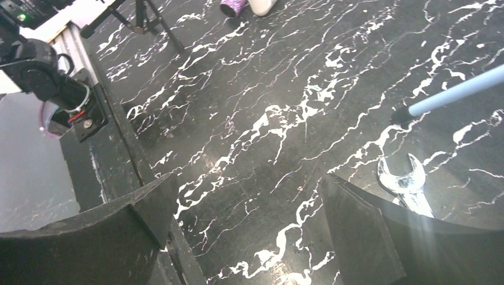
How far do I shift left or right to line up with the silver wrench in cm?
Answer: I need to move sideways to line up with the silver wrench, and the move is 16.8 centimetres right.
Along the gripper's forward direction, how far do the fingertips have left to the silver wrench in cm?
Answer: To be level with the silver wrench, the gripper must still advance 6.1 centimetres.
